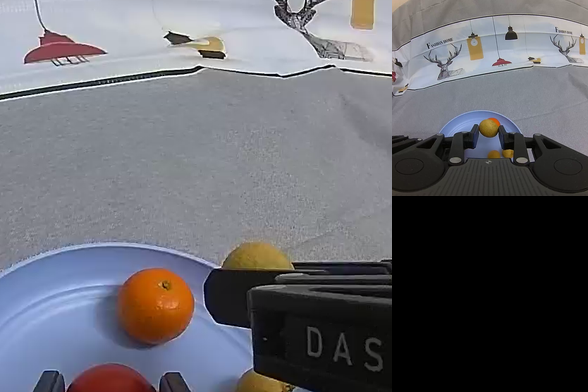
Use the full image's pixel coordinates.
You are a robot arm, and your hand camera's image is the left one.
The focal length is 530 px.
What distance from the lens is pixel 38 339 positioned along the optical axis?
0.812 ft

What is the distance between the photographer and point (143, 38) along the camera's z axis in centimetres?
54.0

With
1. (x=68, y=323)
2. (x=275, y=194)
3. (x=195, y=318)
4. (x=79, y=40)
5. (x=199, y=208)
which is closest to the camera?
(x=68, y=323)

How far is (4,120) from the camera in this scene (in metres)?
0.376

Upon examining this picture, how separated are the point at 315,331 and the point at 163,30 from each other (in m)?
0.514

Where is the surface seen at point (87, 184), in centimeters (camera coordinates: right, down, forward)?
(-7.3, -0.8, 35.1)

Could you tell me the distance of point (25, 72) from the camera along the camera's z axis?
16.99 inches

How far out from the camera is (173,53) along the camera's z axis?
50.9 cm

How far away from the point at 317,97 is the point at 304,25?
0.755 feet

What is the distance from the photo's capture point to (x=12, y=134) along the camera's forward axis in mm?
367

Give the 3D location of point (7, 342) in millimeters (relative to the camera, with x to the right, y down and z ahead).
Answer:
(-92, 71, 238)

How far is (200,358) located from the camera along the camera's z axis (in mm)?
270

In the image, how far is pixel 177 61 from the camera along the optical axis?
0.504 meters

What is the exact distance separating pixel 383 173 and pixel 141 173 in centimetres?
24.3

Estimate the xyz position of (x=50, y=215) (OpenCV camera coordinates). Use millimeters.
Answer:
(-91, 11, 320)

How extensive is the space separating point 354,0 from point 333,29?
0.076 metres

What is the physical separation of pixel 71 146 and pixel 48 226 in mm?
83

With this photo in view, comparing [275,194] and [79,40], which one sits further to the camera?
[79,40]

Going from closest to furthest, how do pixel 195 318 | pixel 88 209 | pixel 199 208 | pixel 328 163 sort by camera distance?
pixel 195 318 → pixel 88 209 → pixel 199 208 → pixel 328 163

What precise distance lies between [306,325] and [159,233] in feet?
0.777

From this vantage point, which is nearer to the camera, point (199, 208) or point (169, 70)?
point (199, 208)

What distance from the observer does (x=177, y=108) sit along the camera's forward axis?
1.479ft
